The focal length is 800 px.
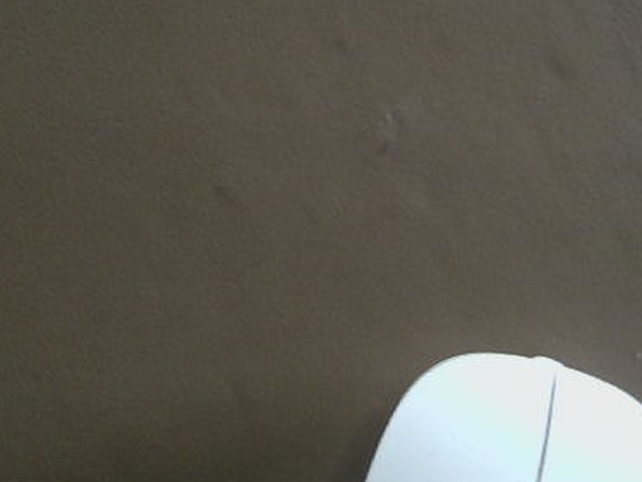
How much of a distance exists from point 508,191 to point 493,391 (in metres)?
0.037

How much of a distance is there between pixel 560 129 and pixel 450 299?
3.8cm

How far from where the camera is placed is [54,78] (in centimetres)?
15.4

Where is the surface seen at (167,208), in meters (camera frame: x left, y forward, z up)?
(0.029, 0.155, 0.006)

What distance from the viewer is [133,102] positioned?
153mm

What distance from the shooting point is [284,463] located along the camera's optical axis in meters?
0.159

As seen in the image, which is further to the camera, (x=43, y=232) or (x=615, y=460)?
(x=43, y=232)

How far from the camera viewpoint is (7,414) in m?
0.163

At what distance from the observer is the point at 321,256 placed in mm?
153

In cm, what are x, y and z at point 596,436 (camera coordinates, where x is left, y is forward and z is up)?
(-4.8, 13.7, -3.4)

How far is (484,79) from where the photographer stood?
0.146 meters

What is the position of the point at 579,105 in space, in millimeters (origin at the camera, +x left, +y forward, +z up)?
(-48, 144, 25)

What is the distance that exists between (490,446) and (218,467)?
0.054 metres

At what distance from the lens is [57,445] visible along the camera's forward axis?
16.3 cm

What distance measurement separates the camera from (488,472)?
5.34 inches

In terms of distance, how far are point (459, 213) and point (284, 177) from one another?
0.034m

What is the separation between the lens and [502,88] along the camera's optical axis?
5.73 inches
